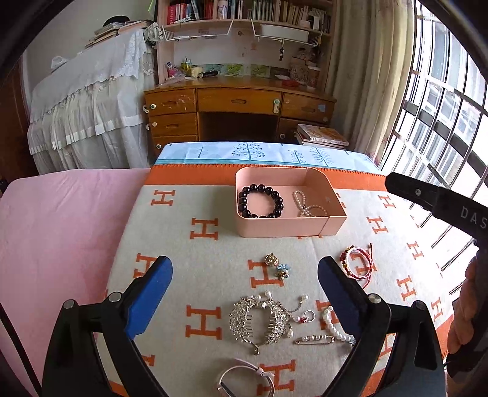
width of the pink tray at <290, 229> - 18.2 cm
viewer distance to the wooden desk at <244, 104> - 97.6 cm
farther object (the silver hair comb at <261, 319> | the gold pendant at <270, 260>) - The gold pendant
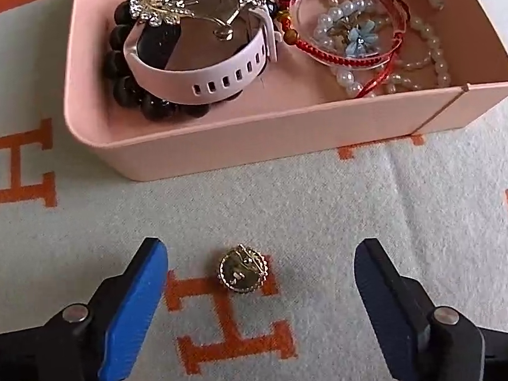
width of the gold round pendant at <242, 269> - 1.9 cm
viewer distance to the pink jewelry box at <373, 117> - 12.5 cm
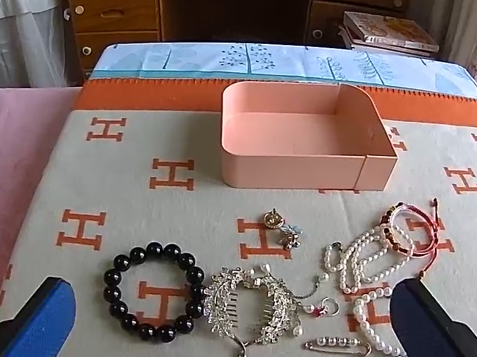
width of the open pink box at <305, 144> - 19.2 cm
viewer distance to the gold safety pin at <337, 346> - 26.9 cm
